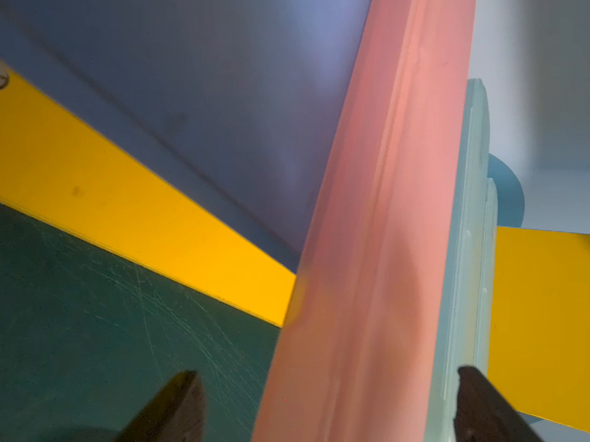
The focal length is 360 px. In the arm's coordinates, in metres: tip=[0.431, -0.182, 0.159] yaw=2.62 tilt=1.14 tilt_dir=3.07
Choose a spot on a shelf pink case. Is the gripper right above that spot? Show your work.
Shelf pink case: at (343, 407)
Spot straight below the gripper: (44, 282)
Error right in the image: about -0.025 m (measured parallel to the ground, though from here the point appears right of the landing spot)
Error up in the image: about 0.012 m (measured parallel to the ground, though from here the point appears below the landing spot)
Image right, in the arm's axes = (cos(yaw), sin(yaw)) = (cos(2.62), sin(2.62)) = (-0.867, 0.498)
Image up, in the arm's axes = (-sin(yaw), cos(yaw)) = (-0.498, -0.867)
Move = error right * image right + error up * image up = -0.025 * (-0.867, 0.498) + 0.012 * (-0.498, -0.867) = (0.016, -0.023) m
Target = tip + move = (0.431, -0.182) + (0.016, -0.023) = (0.447, -0.205) m
Length of the move = sqrt(0.016^2 + (-0.023)^2) = 0.028 m
Lined up (within 0.02 m)? 0.028 >= 0.02, so no
